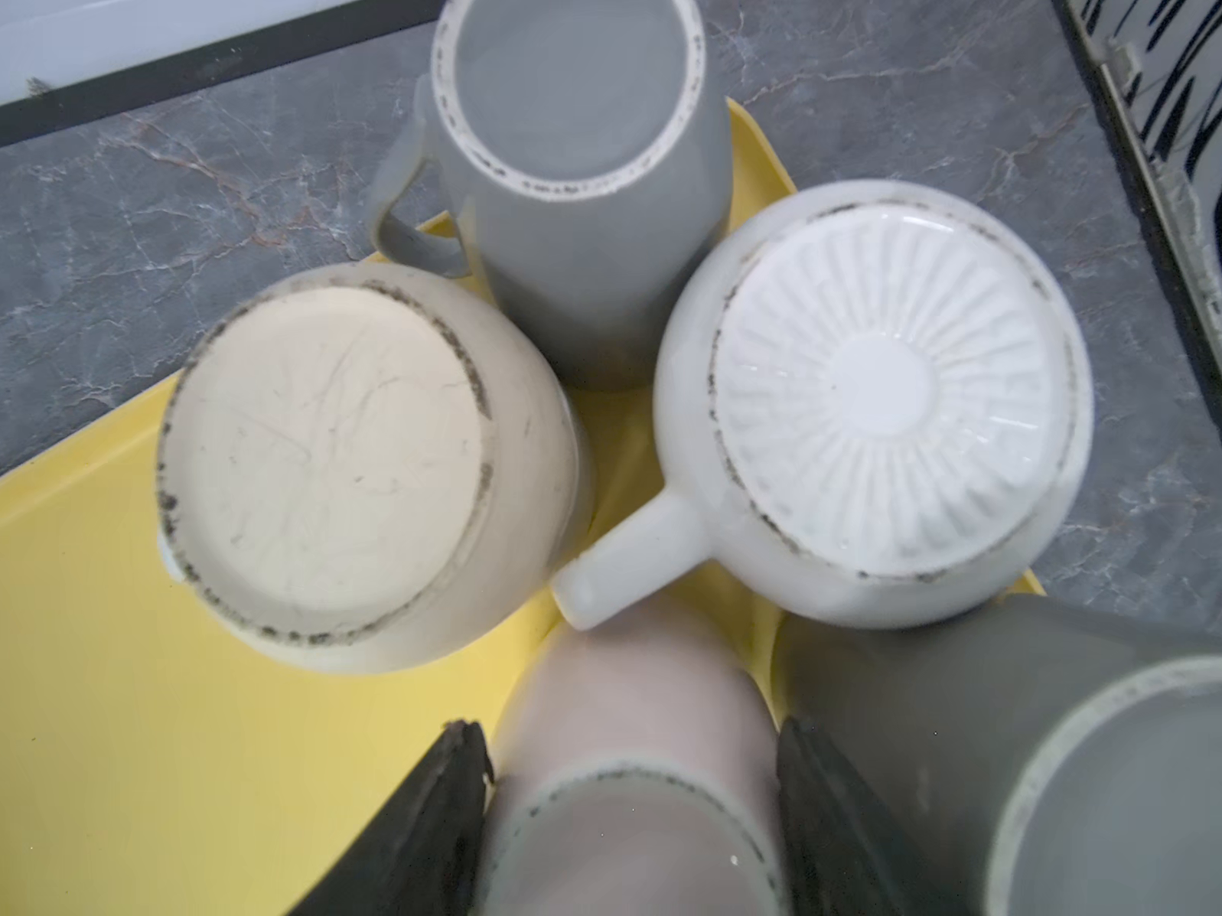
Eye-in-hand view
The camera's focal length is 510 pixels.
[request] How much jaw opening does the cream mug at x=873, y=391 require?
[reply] approx. 3.4 in
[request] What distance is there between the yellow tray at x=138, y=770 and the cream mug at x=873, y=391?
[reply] approx. 10.6 in
